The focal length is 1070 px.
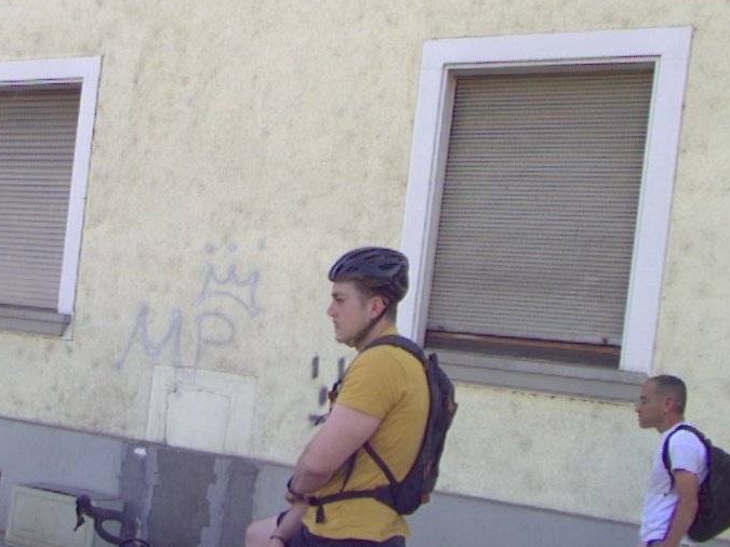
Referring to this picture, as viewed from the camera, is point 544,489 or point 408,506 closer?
point 408,506

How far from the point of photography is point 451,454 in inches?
131

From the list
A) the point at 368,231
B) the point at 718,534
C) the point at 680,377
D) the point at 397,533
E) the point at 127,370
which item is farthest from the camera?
the point at 127,370

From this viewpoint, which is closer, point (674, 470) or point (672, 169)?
point (674, 470)

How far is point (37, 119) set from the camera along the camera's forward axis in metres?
8.38

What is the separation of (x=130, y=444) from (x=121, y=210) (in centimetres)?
168

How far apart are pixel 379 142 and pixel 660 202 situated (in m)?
1.73

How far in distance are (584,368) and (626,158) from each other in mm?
1229

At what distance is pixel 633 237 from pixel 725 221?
0.49 metres

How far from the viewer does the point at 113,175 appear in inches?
311

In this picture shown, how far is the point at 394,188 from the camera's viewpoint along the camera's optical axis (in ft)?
23.5

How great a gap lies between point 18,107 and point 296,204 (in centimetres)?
273

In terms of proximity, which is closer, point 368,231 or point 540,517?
point 540,517

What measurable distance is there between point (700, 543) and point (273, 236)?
330 cm

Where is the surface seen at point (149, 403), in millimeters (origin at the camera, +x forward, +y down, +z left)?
(7579, 898, 1554)

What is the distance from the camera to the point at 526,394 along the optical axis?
673cm

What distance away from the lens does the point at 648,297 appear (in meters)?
6.58

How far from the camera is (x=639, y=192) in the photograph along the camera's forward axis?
6.85m

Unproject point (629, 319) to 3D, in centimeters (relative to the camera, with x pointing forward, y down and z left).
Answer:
(670, 27, -149)

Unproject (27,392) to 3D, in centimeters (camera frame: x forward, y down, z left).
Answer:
(792, 87, 259)

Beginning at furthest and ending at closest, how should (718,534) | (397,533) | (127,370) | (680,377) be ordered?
(127,370)
(680,377)
(718,534)
(397,533)

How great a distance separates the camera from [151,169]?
7.77 m

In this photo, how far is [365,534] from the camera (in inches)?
128
